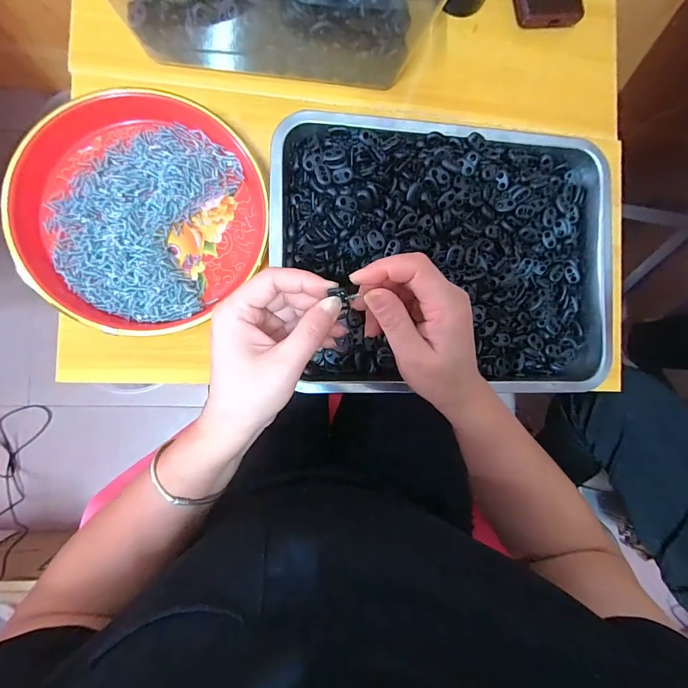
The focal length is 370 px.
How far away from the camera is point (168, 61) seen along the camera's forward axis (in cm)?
37.0

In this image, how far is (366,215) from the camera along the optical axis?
0.354 meters

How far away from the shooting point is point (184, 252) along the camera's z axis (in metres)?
0.359

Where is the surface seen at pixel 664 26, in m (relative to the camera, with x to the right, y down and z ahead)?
(0.609, -0.603, 0.695)

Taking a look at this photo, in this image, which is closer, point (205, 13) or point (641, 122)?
point (205, 13)

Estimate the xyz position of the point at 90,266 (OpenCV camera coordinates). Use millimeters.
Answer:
(-233, -71, 337)

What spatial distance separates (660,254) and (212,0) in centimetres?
96.2

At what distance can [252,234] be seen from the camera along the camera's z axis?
37.0 cm

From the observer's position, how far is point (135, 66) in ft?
1.293

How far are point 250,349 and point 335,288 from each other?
0.065 m

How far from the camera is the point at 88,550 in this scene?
0.258 metres

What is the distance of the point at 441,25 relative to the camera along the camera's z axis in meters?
0.431

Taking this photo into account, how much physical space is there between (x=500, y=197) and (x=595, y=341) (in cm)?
19.0

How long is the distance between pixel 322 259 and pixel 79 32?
0.340 metres

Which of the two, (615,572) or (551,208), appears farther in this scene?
(551,208)

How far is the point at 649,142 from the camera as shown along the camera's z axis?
31.70 inches

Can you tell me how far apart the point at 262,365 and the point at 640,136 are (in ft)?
3.460

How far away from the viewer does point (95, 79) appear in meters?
0.379

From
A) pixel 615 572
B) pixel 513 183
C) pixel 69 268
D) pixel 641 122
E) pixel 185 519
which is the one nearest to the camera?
pixel 185 519

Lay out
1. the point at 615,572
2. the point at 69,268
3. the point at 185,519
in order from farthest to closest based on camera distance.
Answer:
the point at 69,268 > the point at 615,572 > the point at 185,519

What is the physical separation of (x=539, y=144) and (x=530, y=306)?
18.0cm

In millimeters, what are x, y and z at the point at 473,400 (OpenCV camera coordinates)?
(93, 40, 261)
